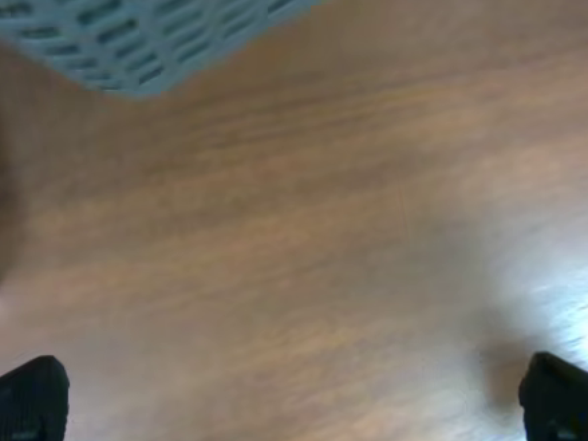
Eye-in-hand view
From where this photo was taken, how far away is the point at (307, 130)? A rough figure will do. Estimated at 36 cm.
What is the depth value of the point at (235, 349)? A rough figure will do. 34 cm from the camera.
Which object has the greater depth, the point at (352, 296) or the point at (74, 4)? Farther: the point at (352, 296)
Tell me the distance from the viewpoint to the point at (557, 146). A rough figure will do. Its depth is about 36 cm.
